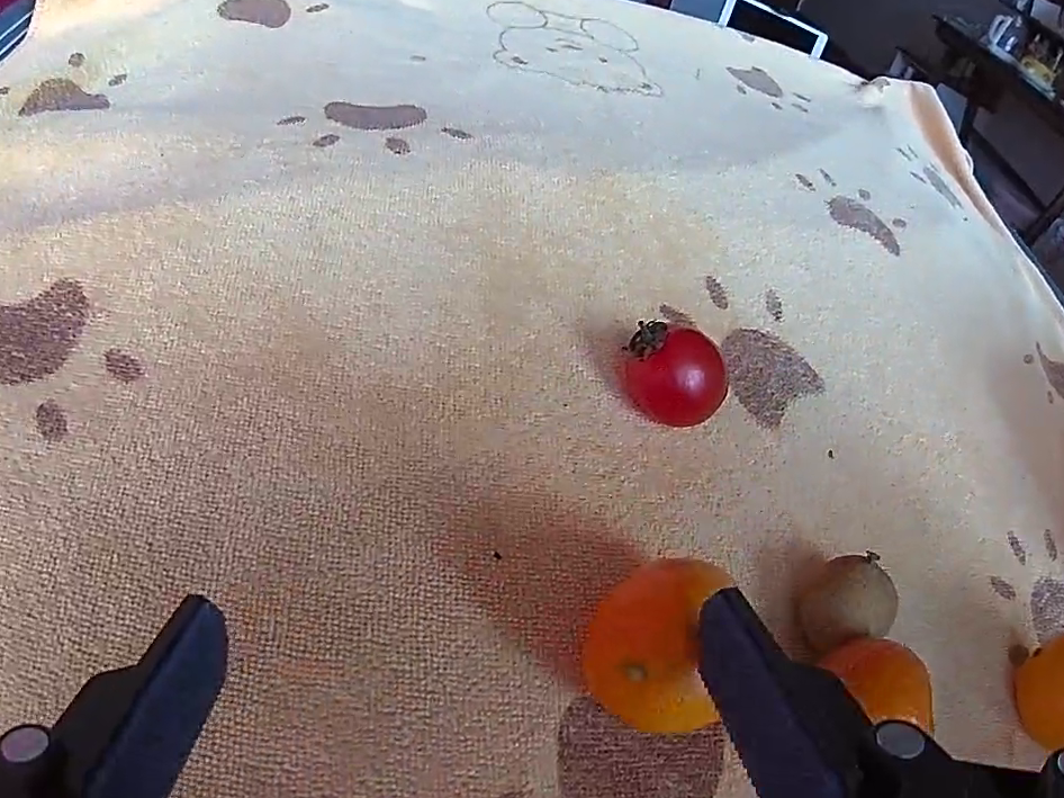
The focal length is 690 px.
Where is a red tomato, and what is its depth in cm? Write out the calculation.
Position in the image: (677, 375)
Edges: (646, 418), (703, 333)
Size in the image = sqrt((703 - 646)^2 + (418 - 333)^2) = 102 px
True size ≈ 2.9 cm
Distance = focal length * true size / size in the image = 690 * 2.9 / 102 = 19.6 cm
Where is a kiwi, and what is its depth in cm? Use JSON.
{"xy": [848, 594], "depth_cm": 14.7}
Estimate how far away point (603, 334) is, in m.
0.210
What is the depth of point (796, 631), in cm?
16.0
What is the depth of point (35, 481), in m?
0.145
